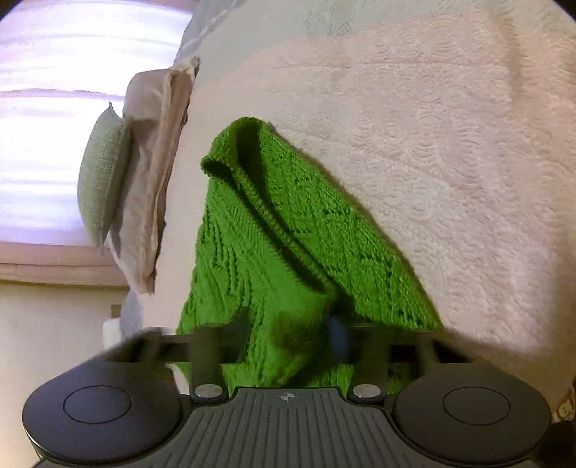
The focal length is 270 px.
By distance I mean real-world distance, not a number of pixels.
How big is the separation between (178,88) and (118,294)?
1872 mm

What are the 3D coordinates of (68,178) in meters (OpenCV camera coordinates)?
(-1.553, -0.484, 1.339)

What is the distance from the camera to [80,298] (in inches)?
62.01

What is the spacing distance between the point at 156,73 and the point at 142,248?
0.47 m

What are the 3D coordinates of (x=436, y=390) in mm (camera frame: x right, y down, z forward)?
(38, 36, 53)

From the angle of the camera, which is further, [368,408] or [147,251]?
[147,251]

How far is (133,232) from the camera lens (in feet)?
2.10

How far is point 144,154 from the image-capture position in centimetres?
57.0

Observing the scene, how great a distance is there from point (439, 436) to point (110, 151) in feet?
2.52

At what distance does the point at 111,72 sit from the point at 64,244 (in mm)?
1297

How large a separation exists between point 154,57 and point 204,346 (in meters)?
1.99

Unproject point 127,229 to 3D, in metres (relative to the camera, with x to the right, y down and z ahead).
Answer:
(-0.444, -0.049, 0.633)

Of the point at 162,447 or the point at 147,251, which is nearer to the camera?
the point at 162,447

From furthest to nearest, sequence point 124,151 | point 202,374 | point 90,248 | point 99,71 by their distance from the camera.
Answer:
point 90,248
point 99,71
point 124,151
point 202,374

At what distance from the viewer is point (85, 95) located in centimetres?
113.4

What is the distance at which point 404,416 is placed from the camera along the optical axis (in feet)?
0.16

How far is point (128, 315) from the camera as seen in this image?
114.1 cm

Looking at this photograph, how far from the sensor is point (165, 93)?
52.3cm

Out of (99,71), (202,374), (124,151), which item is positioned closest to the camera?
(202,374)

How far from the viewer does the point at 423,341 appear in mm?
78

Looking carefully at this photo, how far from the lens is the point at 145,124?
1.773ft

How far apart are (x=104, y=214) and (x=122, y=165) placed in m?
0.15

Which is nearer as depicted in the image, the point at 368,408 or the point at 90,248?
the point at 368,408
